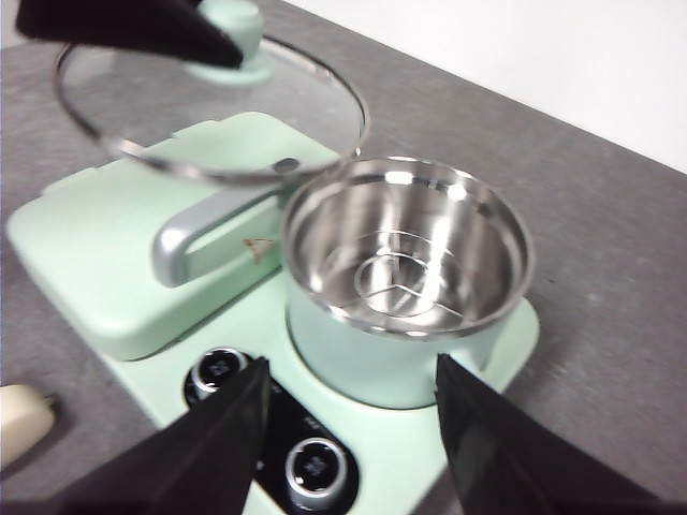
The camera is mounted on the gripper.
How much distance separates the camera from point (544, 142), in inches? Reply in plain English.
Point (544, 142) appears at a camera distance of 25.1 in.
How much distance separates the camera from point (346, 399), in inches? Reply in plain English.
Point (346, 399) appears at a camera distance of 12.4 in.
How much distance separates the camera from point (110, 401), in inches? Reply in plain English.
Point (110, 401) appears at a camera distance of 14.1 in.
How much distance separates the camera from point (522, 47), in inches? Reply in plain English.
Point (522, 47) appears at a camera distance of 26.3 in.
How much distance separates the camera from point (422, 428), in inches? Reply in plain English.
Point (422, 428) appears at a camera distance of 12.0 in.
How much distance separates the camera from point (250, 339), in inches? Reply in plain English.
Point (250, 339) appears at a camera distance of 13.4 in.
